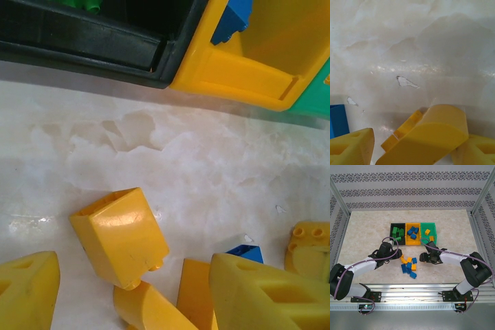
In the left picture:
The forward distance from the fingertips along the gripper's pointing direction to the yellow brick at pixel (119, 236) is 0.03 metres.
